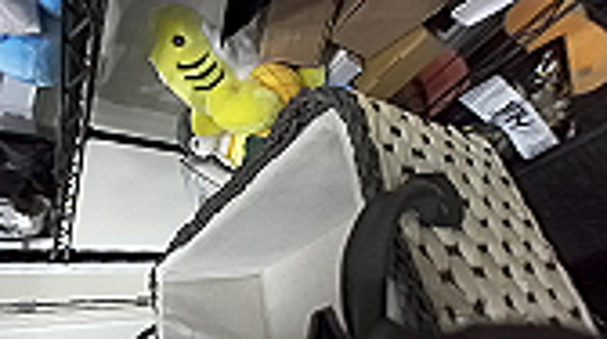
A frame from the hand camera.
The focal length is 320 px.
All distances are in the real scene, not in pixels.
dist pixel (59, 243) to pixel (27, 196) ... 20.6 cm
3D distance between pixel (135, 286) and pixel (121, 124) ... 239.9 cm
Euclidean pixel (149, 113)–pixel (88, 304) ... 241.7 cm
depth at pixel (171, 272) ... 42.4 cm
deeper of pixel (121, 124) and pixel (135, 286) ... Pixel (135, 286)
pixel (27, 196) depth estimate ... 44.9 cm
